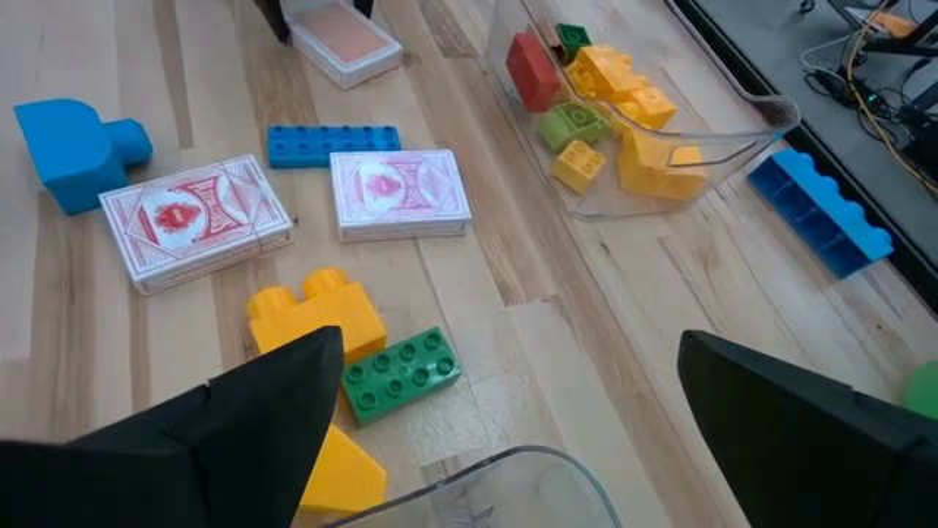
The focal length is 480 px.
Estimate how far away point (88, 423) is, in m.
0.24
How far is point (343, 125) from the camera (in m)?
0.38
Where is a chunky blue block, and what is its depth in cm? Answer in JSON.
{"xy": [72, 147], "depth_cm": 27.8}
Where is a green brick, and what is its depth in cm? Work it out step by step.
Location: (402, 373)
Edge pixels: (346, 400), (451, 350)
Apparent size = √((451 - 346)² + (400 - 350)²) = 116 px
True size ≈ 6.5 cm
Distance = focal length × true size / apparent size = 480 × 6.5 / 116 = 26.9 cm
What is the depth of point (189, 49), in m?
0.38
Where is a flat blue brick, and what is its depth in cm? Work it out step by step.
Location: (330, 143)
Edge pixels: (267, 147), (400, 147)
Apparent size = 400 - 267 = 133 px
True size ≈ 9.6 cm
Distance = focal length × true size / apparent size = 480 × 9.6 / 133 = 34.6 cm
